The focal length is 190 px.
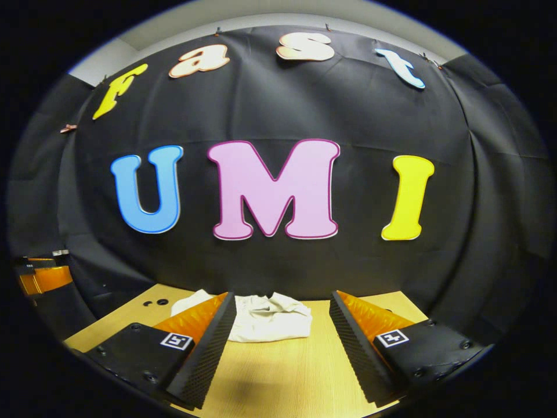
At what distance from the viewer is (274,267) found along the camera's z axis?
572 millimetres

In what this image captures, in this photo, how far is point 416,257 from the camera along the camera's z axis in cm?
55.0

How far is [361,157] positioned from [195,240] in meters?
0.586

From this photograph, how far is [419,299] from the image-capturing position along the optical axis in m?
0.571

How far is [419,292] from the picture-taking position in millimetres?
572

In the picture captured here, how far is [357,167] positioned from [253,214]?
13.21 inches

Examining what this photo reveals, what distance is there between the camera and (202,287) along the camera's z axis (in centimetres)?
60.9

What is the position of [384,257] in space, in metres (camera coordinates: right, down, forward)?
(0.370, 0.189, 0.553)

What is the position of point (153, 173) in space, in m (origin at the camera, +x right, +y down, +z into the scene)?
(-0.406, -0.134, 0.498)

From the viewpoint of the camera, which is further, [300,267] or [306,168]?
[300,267]

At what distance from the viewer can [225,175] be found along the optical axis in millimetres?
499

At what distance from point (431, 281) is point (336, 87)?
94.1 centimetres

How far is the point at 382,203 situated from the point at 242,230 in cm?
43.4

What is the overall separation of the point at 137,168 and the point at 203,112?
11.72 inches

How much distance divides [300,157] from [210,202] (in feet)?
0.970

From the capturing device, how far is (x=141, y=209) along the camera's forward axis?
492mm

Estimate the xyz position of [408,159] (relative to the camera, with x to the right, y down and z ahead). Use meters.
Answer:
(0.419, -0.183, 0.476)

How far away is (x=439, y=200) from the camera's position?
1.624 feet

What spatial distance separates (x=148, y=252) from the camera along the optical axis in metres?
0.567
